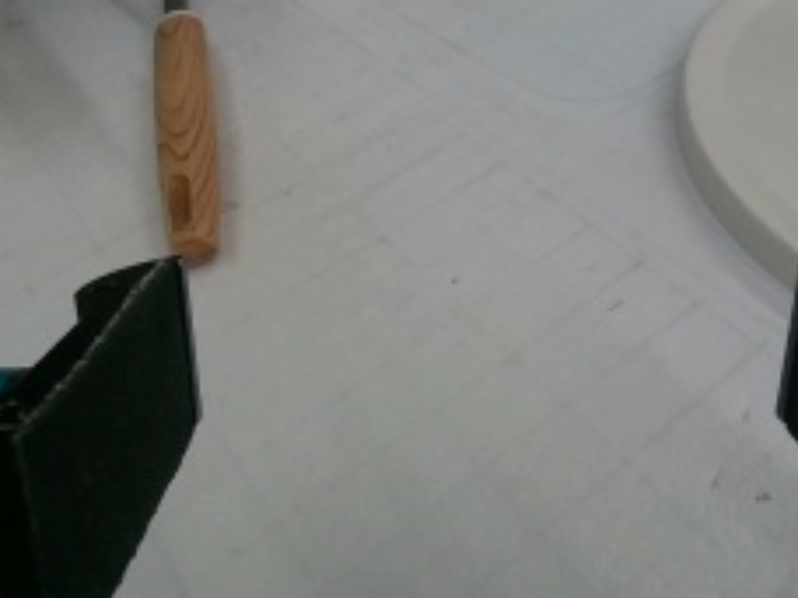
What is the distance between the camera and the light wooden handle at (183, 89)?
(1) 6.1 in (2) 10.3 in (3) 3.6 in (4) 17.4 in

2

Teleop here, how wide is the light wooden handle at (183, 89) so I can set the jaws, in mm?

18 mm

